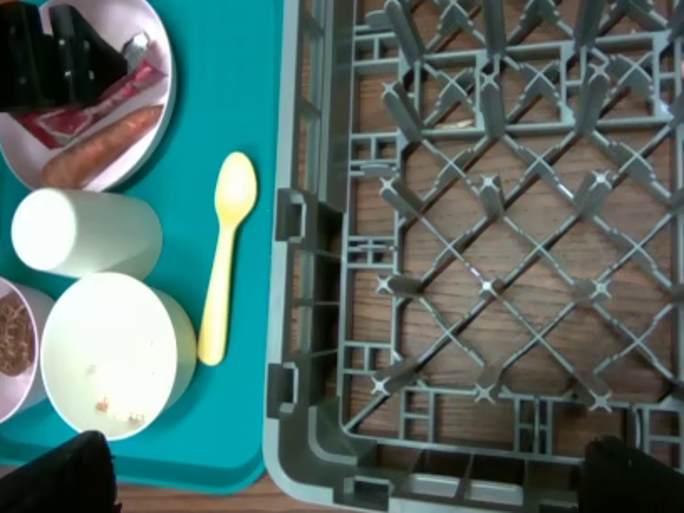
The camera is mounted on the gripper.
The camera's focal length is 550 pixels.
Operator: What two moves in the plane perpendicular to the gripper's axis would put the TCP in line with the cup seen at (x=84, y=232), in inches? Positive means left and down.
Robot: (7.0, 2.4)
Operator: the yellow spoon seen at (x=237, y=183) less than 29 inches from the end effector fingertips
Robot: yes
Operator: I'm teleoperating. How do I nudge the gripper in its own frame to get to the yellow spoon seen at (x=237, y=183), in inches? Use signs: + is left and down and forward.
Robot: (3.3, 1.7, 12.8)
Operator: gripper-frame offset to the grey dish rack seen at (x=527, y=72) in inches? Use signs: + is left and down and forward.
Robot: (-4.5, -1.5, 11.6)
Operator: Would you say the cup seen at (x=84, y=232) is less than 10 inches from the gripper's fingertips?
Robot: no
